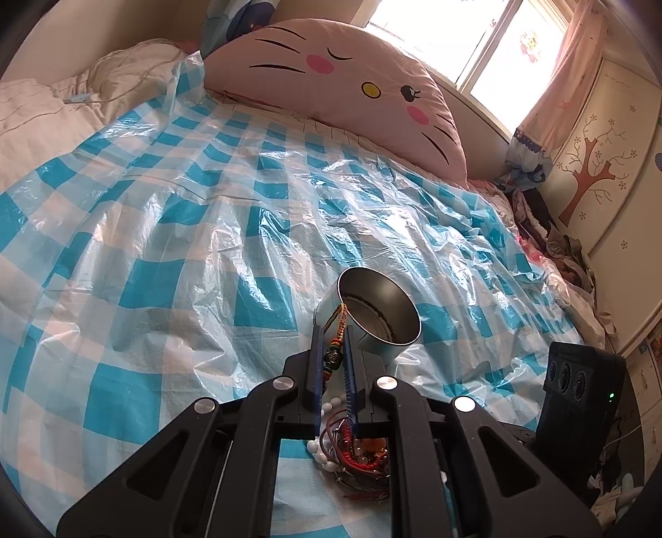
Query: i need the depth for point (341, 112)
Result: about 747 millimetres
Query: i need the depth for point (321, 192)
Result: about 455 millimetres
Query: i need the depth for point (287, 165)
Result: about 492 millimetres
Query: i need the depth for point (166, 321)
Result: about 169 millimetres
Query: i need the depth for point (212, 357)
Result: about 166 millimetres
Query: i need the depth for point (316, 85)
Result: about 675 millimetres
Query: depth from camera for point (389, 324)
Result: about 281 millimetres
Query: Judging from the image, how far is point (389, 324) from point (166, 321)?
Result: about 227 millimetres
